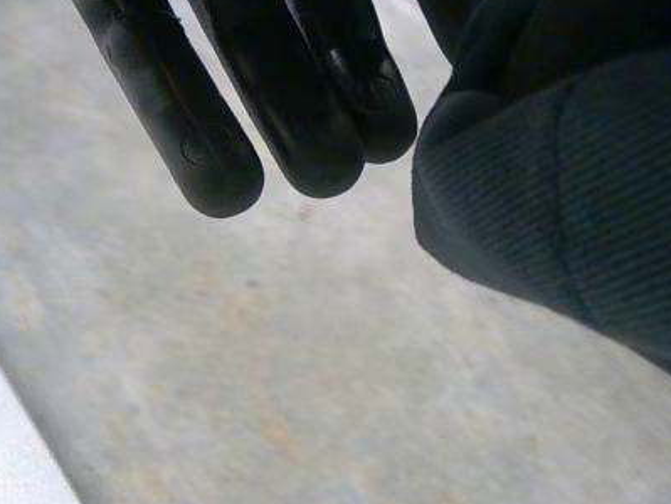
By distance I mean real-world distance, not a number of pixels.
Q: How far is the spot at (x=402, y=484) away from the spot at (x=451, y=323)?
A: 18.3 centimeters
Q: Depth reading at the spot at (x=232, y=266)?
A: 81.7 centimeters
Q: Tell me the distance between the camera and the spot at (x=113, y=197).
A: 86.7 centimeters
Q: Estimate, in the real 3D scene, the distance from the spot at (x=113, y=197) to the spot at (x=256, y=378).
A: 30.1 centimeters
